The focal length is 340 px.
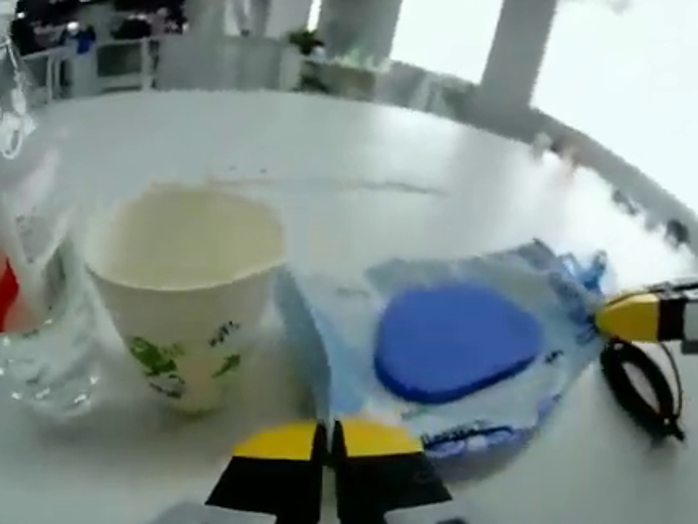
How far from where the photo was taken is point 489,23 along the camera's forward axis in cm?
247.4

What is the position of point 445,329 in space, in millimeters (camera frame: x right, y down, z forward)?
(52, 36, 176)

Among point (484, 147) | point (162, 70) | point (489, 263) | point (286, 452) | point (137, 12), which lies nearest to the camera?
point (286, 452)

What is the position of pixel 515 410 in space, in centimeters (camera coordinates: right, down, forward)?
(8.5, 7.2, 14.6)

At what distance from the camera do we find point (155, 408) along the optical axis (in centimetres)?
13.0

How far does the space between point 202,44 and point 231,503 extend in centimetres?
126.3

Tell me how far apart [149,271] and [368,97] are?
3.18 meters

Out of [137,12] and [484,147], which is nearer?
[484,147]

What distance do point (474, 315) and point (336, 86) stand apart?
342.6 centimetres

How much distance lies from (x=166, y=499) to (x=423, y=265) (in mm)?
202

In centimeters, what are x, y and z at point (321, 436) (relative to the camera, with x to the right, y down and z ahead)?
(-0.8, 5.4, 9.6)

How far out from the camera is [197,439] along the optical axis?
0.12m

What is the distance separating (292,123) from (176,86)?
2.381 ft

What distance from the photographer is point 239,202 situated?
13.1cm

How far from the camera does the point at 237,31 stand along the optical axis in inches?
79.08

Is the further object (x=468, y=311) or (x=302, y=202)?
(x=302, y=202)

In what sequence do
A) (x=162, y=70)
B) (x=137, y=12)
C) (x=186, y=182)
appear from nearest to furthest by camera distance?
(x=186, y=182) → (x=162, y=70) → (x=137, y=12)

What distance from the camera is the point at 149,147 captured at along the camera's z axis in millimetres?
372

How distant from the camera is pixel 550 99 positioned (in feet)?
7.19

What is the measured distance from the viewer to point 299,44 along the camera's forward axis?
2.90 meters

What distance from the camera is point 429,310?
18.7cm

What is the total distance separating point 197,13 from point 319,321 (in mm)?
2621

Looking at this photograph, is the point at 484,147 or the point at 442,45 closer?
the point at 484,147
